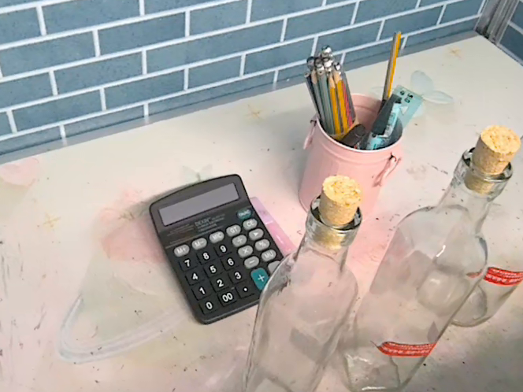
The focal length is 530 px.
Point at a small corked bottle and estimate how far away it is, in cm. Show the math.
Pixel: (309, 297)
Edges: (266, 286), (345, 326)
Span in pixels = sqrt((345 - 266)^2 + (326 - 286)^2) = 89 px
Physical span ≈ 6.0 cm
Distance from the camera = focal length * physical span / span in pixels = 530 * 6.0 / 89 = 35.7 cm
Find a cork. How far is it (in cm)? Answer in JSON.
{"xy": [341, 188], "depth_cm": 29.3}
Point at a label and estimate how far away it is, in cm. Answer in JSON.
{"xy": [393, 349], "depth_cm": 43.7}
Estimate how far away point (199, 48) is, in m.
0.733
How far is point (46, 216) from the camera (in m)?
0.635
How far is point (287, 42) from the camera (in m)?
0.791
